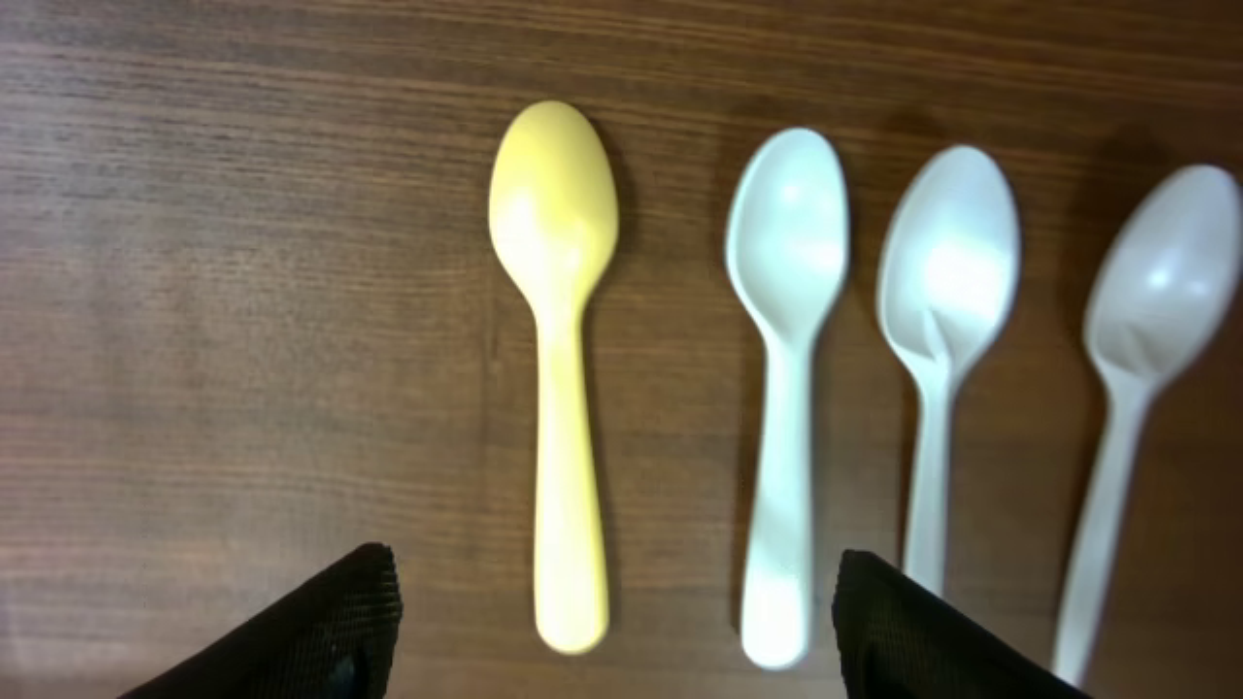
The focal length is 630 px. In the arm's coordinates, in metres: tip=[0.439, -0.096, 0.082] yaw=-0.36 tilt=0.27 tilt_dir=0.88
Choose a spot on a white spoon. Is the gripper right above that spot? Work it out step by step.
White spoon: at (787, 241)
Going straight down, the gripper lands at: (589, 415)
Gap right in the image ≈ 0.053 m
Gap up in the image ≈ 0.050 m
Image right, in the arm's axes = (cos(yaw), sin(yaw)) = (cos(-0.36), sin(-0.36)) = (0.936, -0.352)
Image up, in the arm's axes = (-sin(yaw), cos(yaw)) = (0.352, 0.936)
Move = gap right × image right + gap up × image up = 0.053 × (0.936, -0.352) + 0.050 × (0.352, 0.936) = (0.067, 0.028) m
Goal = tip + move = (0.439, -0.096) + (0.067, 0.028) = (0.506, -0.068) m
Length of the move = √(0.067² + 0.028²) = 0.073 m
Lined up (within 0.02 m)? 0.073 ≥ 0.02, so no
